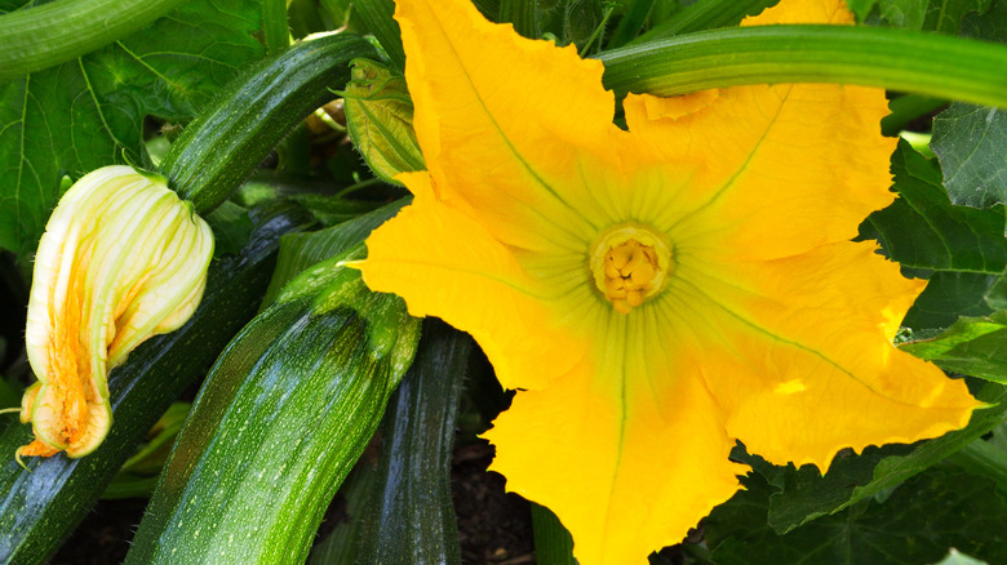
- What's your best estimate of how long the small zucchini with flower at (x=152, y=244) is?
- About 14.8 cm
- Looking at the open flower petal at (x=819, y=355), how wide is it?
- About 6.6 cm
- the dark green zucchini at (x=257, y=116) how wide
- About 2.3 cm
